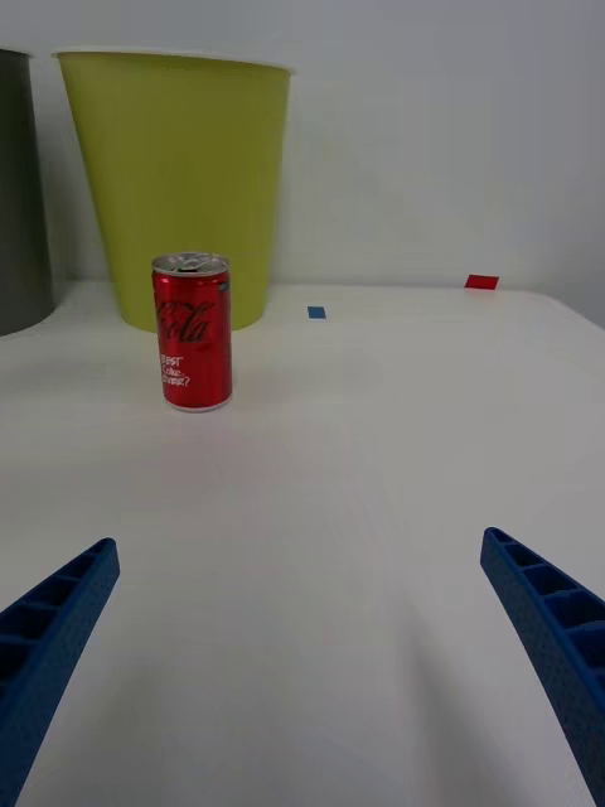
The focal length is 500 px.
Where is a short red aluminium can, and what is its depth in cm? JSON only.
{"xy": [192, 330], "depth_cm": 33.0}
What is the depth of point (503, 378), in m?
0.44
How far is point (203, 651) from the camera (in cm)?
20.6
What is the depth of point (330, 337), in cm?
49.9
